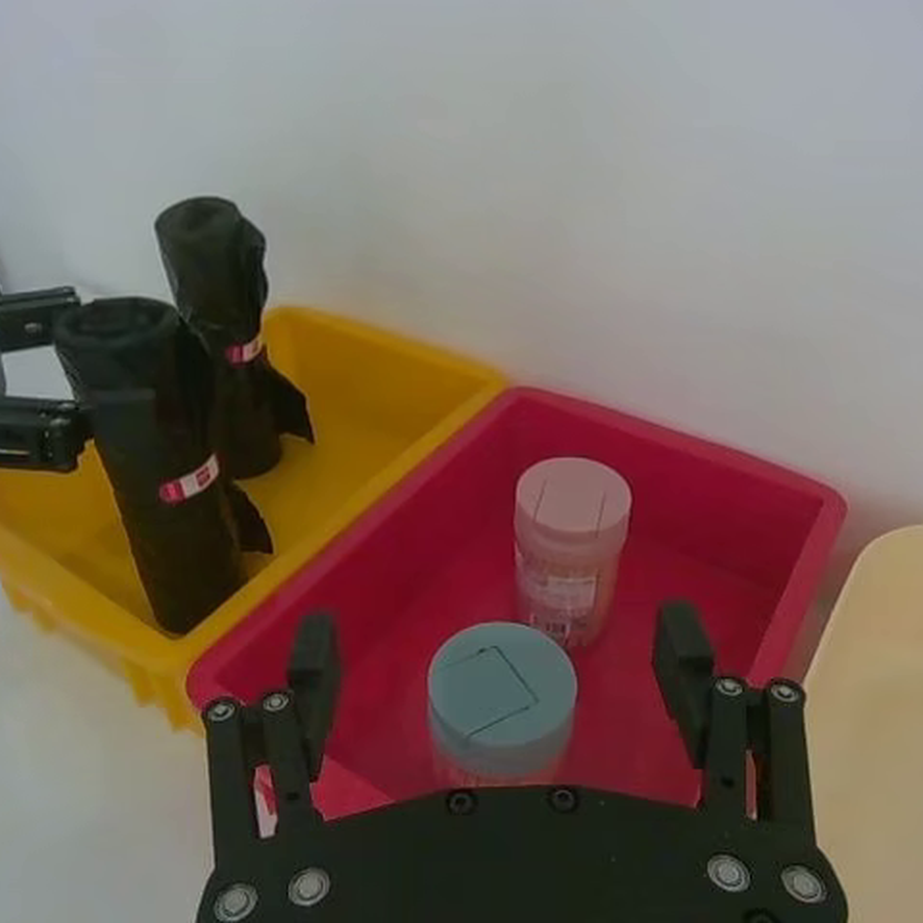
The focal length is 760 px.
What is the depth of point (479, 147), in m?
0.379
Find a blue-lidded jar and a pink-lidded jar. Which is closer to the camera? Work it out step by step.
Blue-lidded jar: at (502, 702), depth ≈ 24.3 cm
Pink-lidded jar: at (573, 529), depth ≈ 31.0 cm
Compare the depths: 24.3 < 31.0
Answer: blue-lidded jar
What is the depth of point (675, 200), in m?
0.335
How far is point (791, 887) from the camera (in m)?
0.101
